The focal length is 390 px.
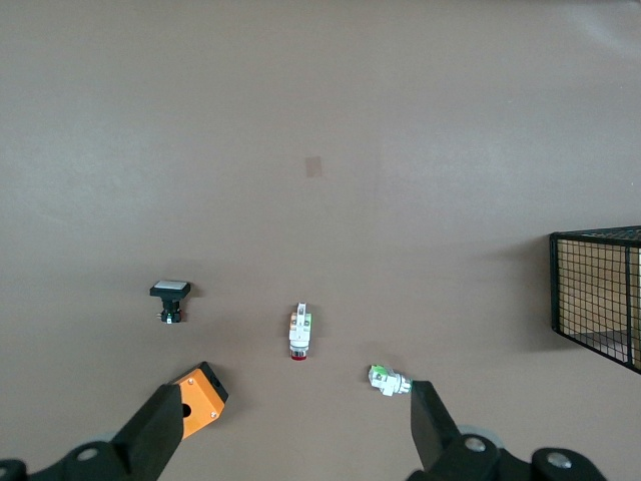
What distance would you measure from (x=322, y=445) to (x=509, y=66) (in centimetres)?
65.2

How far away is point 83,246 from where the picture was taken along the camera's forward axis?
58.8 cm

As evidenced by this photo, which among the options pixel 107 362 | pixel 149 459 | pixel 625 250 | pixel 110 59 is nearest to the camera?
pixel 149 459

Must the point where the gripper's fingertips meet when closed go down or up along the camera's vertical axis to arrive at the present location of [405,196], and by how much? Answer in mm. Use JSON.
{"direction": "up", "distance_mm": 135}

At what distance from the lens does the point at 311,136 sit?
578 mm

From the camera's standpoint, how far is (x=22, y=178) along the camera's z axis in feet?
1.892

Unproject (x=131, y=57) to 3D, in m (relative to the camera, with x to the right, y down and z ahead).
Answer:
(-0.281, -0.274, 0.563)

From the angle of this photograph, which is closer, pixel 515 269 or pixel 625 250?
pixel 625 250

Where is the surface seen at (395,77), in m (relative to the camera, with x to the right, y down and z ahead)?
(0.106, -0.247, 0.572)

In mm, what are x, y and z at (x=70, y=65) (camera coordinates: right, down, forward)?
(-370, -262, 563)

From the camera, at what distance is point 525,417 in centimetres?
62.2

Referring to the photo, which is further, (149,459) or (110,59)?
(110,59)

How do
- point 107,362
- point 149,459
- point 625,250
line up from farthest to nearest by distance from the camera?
point 107,362 → point 625,250 → point 149,459

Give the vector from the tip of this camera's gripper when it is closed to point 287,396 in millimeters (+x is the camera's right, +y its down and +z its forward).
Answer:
(-46, 178, 449)

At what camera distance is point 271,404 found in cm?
61.4

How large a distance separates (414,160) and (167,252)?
0.398m

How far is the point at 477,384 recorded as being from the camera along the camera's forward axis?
24.24 inches

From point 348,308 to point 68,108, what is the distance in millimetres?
512

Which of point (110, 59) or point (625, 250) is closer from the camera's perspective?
point (625, 250)

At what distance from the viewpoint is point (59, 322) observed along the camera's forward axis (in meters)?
0.598

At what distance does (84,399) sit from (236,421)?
0.797 feet

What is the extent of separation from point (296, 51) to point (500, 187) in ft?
1.201

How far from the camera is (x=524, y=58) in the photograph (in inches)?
22.51

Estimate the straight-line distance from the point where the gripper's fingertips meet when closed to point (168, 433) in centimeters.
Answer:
5.3

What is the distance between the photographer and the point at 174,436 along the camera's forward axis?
5.58 inches

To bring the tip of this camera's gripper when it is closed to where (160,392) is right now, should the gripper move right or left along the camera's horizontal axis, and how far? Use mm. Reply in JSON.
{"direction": "left", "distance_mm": 49}

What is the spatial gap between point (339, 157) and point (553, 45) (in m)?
0.358
